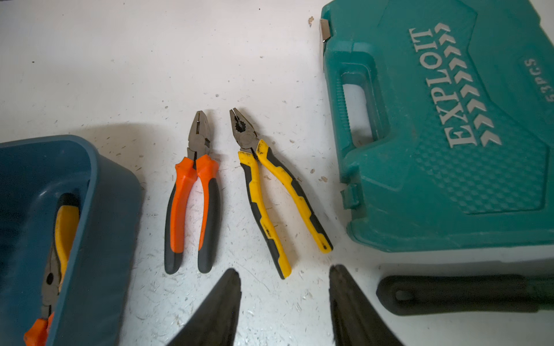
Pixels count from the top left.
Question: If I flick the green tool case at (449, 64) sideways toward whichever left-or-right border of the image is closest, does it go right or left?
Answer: right

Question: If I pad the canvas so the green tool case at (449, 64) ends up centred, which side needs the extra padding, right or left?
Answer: right

